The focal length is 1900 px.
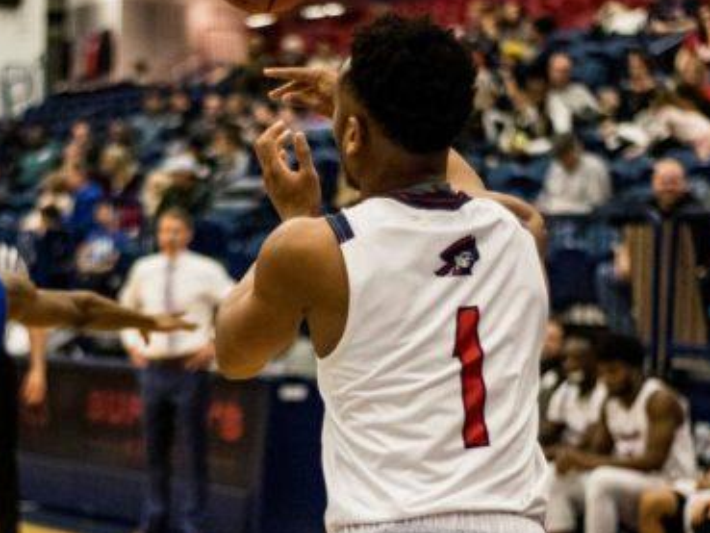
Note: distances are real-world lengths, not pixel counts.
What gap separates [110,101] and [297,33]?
390 centimetres

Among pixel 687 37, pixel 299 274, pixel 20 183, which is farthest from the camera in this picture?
pixel 20 183

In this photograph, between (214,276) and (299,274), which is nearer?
(299,274)

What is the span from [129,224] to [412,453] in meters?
12.7

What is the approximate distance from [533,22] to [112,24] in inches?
465

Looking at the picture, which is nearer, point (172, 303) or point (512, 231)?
point (512, 231)

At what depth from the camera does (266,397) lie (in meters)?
10.9

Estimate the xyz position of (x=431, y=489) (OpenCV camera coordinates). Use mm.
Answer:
(117, 338, 2869)

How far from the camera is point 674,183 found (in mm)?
10261

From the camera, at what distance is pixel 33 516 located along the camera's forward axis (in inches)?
483

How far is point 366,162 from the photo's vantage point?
117 inches

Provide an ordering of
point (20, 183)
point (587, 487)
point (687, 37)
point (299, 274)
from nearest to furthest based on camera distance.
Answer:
point (299, 274) < point (587, 487) < point (687, 37) < point (20, 183)

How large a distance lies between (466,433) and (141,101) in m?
21.0

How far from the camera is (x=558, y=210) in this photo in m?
11.7

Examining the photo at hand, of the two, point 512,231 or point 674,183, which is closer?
point 512,231

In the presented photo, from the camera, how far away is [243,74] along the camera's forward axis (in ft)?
69.2

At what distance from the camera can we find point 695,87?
1317 centimetres

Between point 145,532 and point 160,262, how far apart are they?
1.60 m

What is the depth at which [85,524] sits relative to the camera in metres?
12.0

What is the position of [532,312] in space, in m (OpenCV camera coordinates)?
(0.28, 0.07, 3.02)

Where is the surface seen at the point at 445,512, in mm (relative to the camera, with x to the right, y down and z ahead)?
(137, 372, 2855)

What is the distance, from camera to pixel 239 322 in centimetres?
294

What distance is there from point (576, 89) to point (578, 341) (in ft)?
19.5
